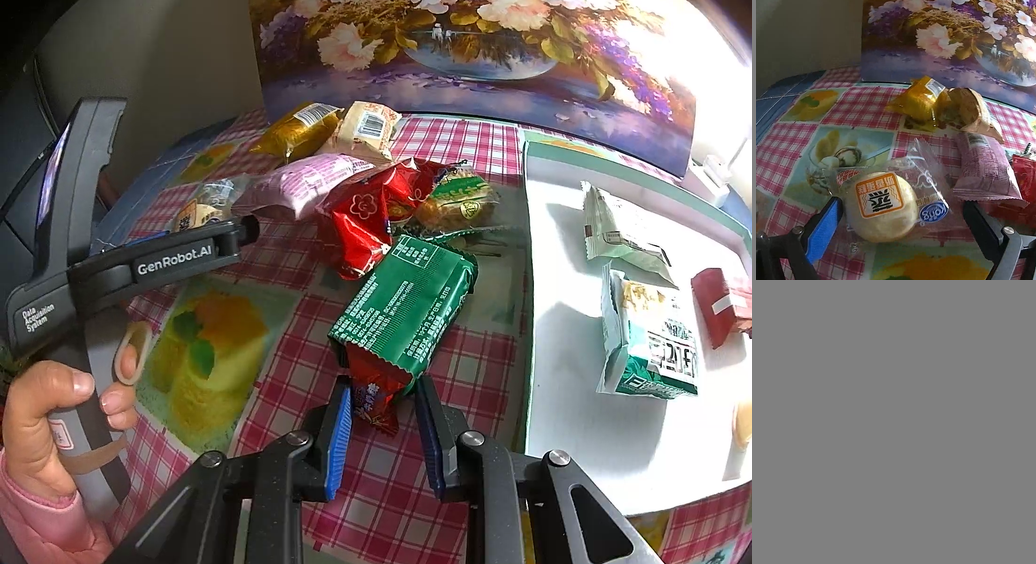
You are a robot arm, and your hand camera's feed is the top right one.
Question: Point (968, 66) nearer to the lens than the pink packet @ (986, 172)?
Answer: No

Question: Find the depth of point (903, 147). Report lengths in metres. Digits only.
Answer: 0.18

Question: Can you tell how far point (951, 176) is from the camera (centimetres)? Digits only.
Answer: 15

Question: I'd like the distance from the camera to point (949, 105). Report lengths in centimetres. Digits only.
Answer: 22

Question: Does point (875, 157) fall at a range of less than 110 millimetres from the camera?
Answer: No

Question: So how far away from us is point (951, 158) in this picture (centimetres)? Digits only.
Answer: 17

